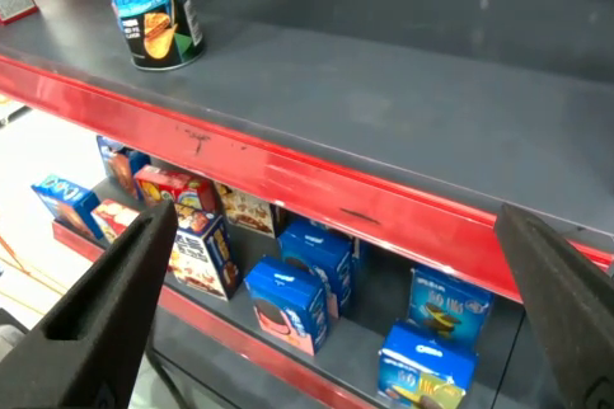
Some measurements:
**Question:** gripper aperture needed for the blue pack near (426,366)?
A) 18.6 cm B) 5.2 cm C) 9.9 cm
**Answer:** C

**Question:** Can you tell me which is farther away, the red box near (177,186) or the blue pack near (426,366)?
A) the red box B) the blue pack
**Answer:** A

